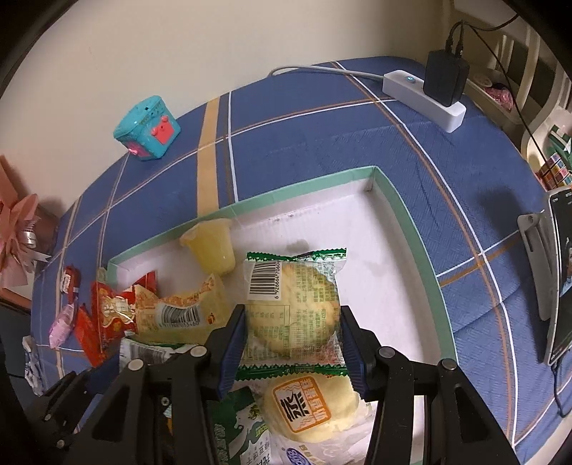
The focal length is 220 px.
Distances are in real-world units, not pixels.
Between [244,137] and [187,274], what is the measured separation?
0.575 feet

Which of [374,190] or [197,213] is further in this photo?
[197,213]

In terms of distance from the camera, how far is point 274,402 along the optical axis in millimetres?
99

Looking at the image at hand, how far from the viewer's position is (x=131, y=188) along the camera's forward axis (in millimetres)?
275

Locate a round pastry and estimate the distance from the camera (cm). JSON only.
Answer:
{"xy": [295, 308], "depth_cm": 11.1}

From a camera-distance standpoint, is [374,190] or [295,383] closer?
[295,383]

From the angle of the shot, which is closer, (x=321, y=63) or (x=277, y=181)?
(x=277, y=181)

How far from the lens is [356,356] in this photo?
0.078m

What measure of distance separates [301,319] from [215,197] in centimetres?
16.5

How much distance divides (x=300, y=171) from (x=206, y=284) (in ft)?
0.445

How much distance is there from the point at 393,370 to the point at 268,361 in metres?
0.067

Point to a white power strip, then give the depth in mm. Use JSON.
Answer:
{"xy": [424, 98], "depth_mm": 183}

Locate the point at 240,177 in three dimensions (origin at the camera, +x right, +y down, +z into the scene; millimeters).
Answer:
(-52, -78, 218)

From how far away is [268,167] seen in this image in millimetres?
214

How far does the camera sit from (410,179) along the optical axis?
0.581 ft

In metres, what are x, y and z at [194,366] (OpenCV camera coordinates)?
(-0.034, 0.042, 0.067)

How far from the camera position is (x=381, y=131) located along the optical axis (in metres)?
0.204

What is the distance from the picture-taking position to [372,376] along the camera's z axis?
68 millimetres

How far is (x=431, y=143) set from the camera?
18.6cm
